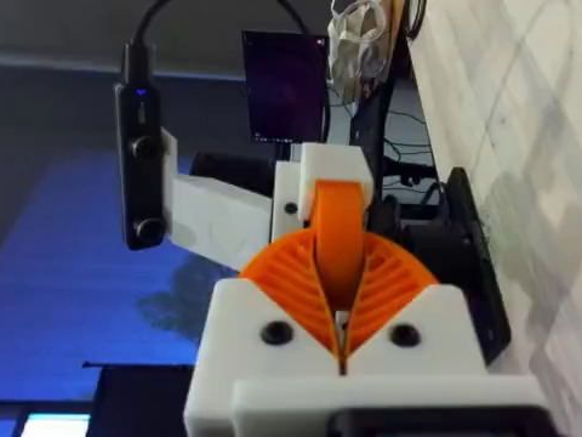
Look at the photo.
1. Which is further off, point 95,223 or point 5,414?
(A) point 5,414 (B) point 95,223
(B)
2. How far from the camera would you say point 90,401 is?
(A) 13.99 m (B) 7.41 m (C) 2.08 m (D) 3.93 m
(C)
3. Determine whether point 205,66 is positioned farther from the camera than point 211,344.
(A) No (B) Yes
(B)
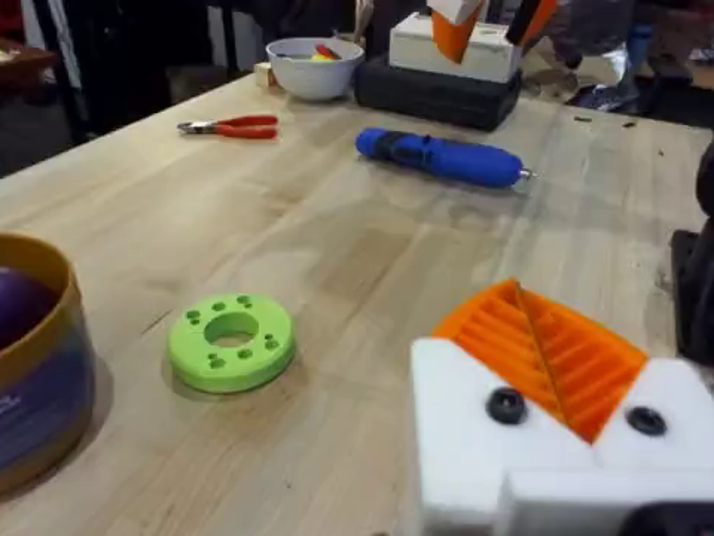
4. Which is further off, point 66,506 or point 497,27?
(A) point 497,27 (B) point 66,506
(A)
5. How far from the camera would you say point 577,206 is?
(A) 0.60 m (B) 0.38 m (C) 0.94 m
(A)
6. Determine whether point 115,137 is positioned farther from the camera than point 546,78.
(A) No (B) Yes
(A)
